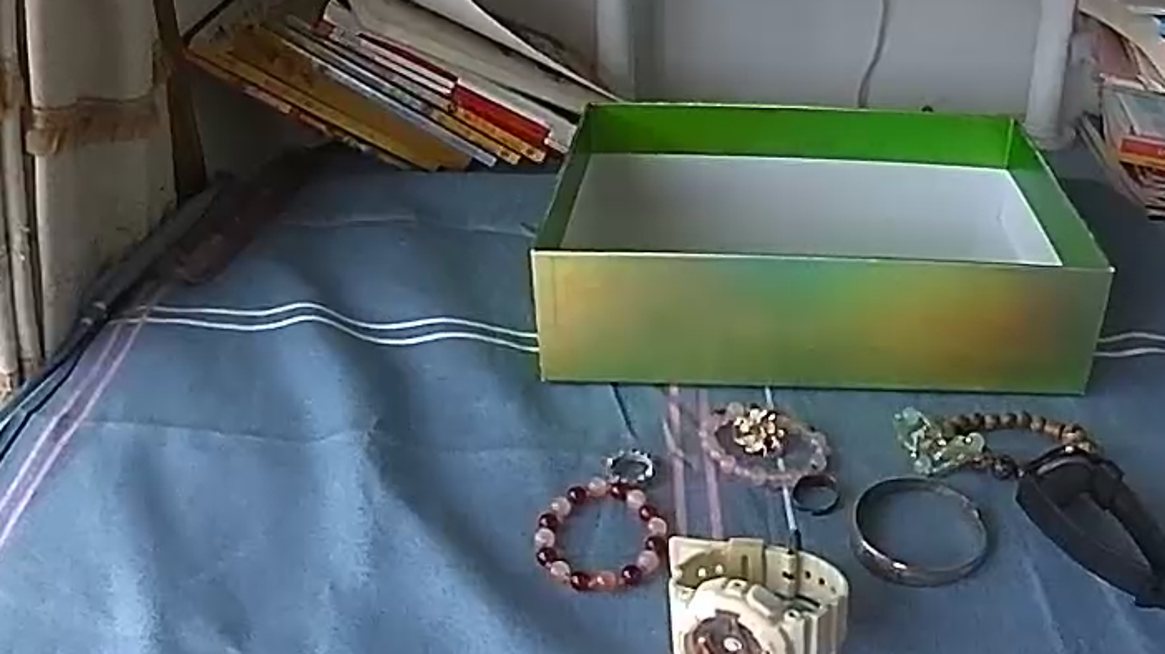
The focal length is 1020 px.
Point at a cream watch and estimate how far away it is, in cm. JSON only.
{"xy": [762, 619], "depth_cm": 32.7}
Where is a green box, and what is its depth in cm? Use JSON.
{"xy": [726, 291], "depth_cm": 46.4}
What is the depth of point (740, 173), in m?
0.634
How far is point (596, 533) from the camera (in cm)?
41.6
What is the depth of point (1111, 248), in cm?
61.6
